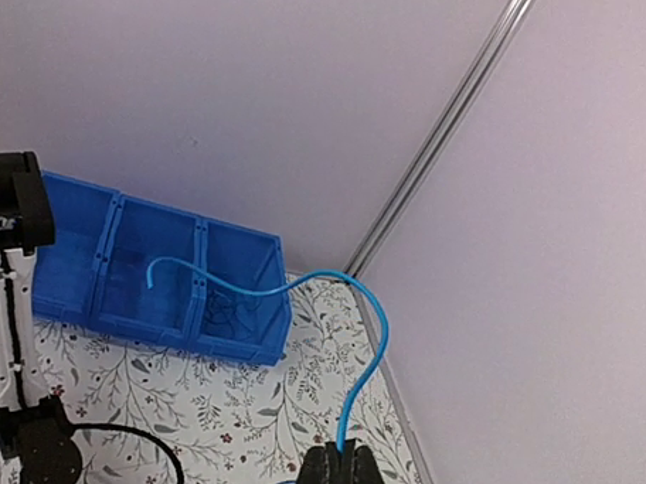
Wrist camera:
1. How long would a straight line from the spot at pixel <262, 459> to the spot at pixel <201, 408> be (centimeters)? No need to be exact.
12 centimeters.
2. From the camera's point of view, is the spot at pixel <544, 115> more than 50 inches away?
Nope.
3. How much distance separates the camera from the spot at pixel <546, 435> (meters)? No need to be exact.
0.59 meters.
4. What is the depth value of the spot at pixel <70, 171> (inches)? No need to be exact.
32 inches.
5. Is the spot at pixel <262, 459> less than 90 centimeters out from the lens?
Yep.
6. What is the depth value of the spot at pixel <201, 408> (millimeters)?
675 millimeters.
